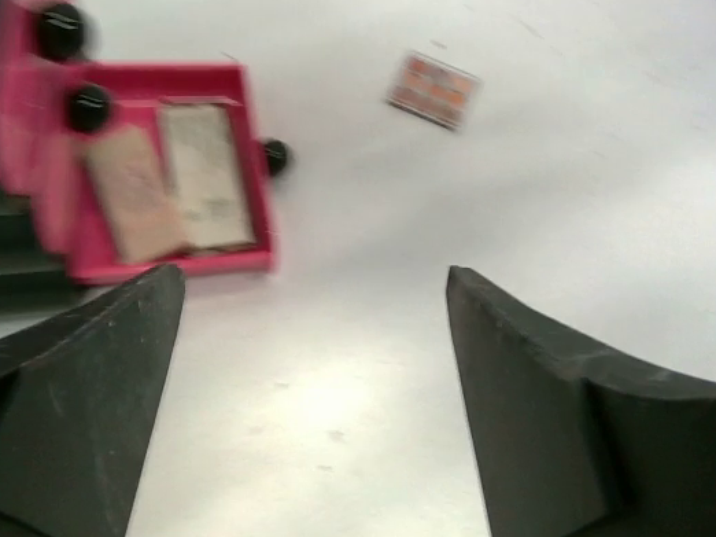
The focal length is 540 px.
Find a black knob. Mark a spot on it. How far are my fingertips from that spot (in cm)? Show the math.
Where the fingertips would meet: at (311, 278), depth ≈ 14.9 cm
Black knob: at (89, 103), depth ≈ 30.3 cm
Ahead = object depth - fingertip depth = 30.3 - 14.9 = 15.4 cm
Right of the fingertips ≈ -13.1 cm
Down from the fingertips ≈ -8.1 cm
Straight-line distance = √(ahead² + right² + down²) = √(15.4² + (-13.1)² + (-8.1)²) = 21.8 cm
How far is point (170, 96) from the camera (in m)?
0.423
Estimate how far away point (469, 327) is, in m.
0.123
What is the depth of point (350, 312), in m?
0.376
